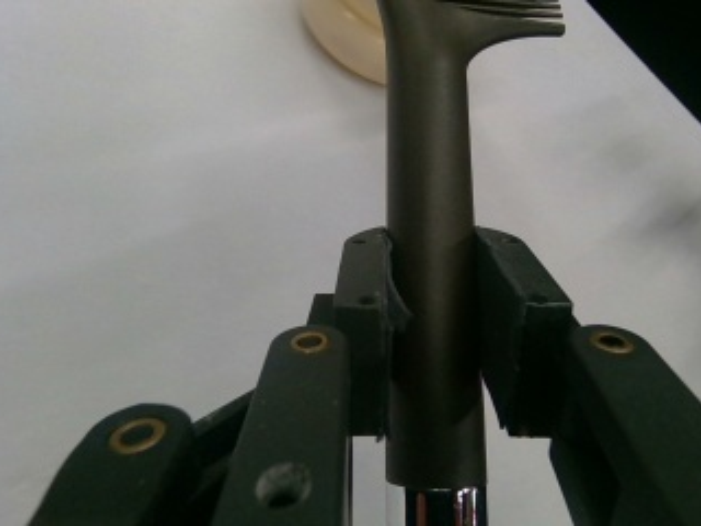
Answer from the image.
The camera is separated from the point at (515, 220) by 28.0 centimetres.
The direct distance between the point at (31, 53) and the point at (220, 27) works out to 9.0 centimetres.
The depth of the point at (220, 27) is 25.5 centimetres.
